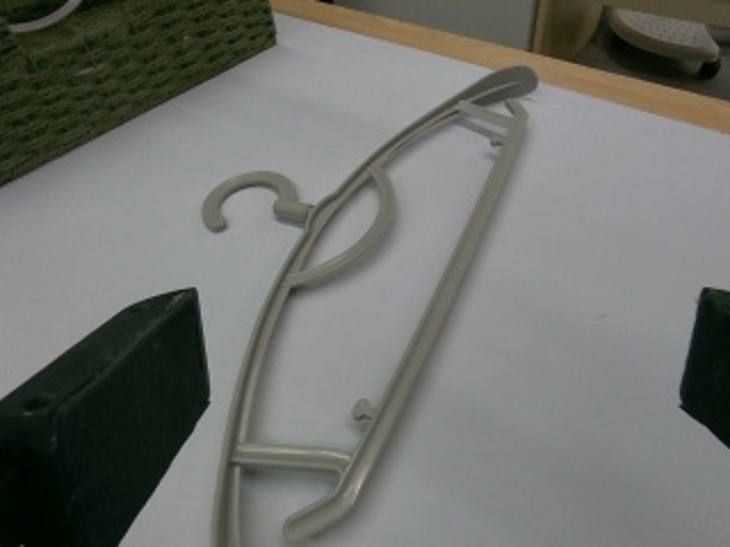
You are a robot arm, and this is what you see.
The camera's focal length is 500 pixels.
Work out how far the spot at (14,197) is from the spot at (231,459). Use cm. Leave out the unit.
28.3

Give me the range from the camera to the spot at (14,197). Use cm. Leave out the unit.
37.2

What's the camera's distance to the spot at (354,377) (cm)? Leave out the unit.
24.7

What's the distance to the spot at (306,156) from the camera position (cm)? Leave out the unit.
38.0

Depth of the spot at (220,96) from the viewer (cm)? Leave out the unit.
45.3

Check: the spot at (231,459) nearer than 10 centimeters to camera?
No.

